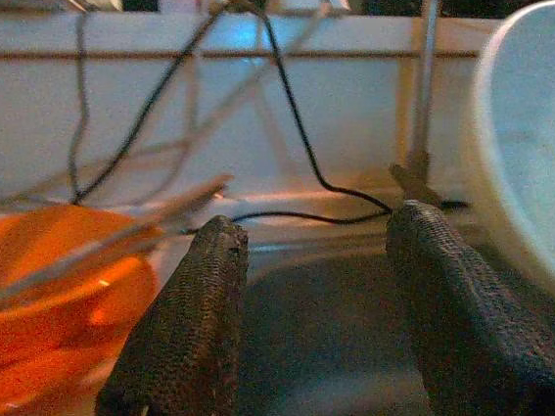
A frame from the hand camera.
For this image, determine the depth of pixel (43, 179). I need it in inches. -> Approximately 16.9 in.
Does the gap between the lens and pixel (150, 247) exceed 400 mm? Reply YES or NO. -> NO.
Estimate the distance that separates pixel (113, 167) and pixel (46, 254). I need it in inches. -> 3.8 in or so.
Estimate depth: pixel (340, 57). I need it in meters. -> About 0.461 m.
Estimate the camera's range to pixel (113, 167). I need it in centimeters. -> The depth is 38.7 cm.
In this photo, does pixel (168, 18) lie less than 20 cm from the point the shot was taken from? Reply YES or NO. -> NO.
